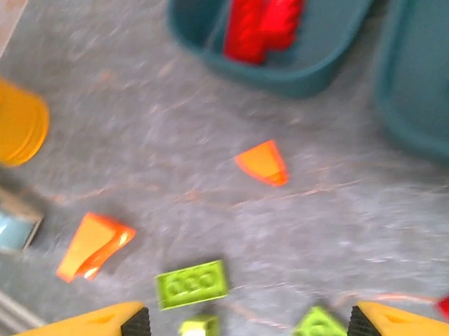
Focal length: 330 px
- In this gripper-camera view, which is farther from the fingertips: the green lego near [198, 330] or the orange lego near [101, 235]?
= orange lego
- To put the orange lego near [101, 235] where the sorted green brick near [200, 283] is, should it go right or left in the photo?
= right
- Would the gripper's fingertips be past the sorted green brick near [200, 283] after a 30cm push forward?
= Yes
